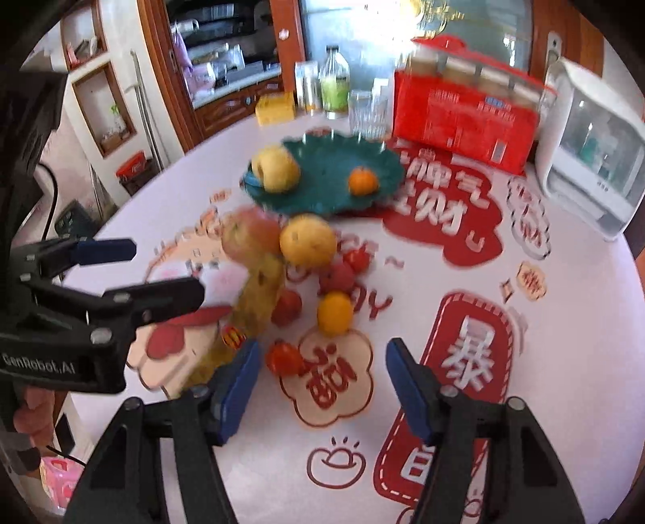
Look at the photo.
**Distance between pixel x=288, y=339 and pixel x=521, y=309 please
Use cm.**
25.2

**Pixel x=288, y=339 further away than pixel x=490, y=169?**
No

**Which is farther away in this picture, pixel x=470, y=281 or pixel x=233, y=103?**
pixel x=233, y=103

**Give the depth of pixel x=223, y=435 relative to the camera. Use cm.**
6.3

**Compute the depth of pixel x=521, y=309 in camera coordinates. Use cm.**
20.7

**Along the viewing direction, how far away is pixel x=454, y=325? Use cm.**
20.9

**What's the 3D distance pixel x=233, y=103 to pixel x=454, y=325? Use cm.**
165.1

